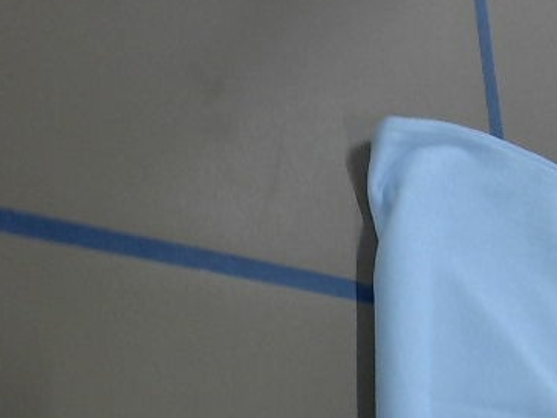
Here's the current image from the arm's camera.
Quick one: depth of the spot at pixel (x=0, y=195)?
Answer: Along the camera's viewing axis, the spot at pixel (x=0, y=195) is 26.8 cm out.
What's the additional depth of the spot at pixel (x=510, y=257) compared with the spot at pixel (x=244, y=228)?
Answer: Compared with the spot at pixel (x=244, y=228), the spot at pixel (x=510, y=257) is farther from the lens by 6.8 cm.
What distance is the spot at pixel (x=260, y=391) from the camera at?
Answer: The estimated depth of the spot at pixel (x=260, y=391) from the camera is 28.4 cm.
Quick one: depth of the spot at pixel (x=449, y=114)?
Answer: The range from the camera to the spot at pixel (x=449, y=114) is 40.9 cm.
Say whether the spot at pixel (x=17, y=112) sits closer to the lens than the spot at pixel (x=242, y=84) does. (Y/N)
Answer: Y
